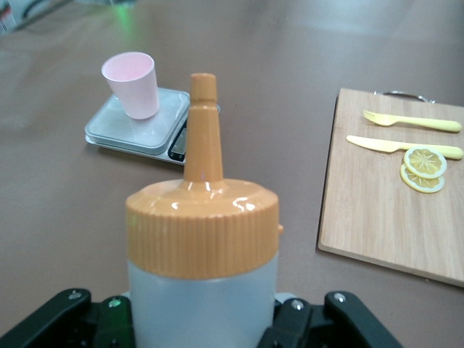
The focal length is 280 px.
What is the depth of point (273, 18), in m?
0.742
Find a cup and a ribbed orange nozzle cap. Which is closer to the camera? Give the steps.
Cup: pixel (134, 98), depth ≈ 42.3 cm
Ribbed orange nozzle cap: pixel (205, 225), depth ≈ 7.7 cm
Comparison: 7.7 < 42.3
Answer: ribbed orange nozzle cap
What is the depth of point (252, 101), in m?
0.545
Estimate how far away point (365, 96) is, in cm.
51.8
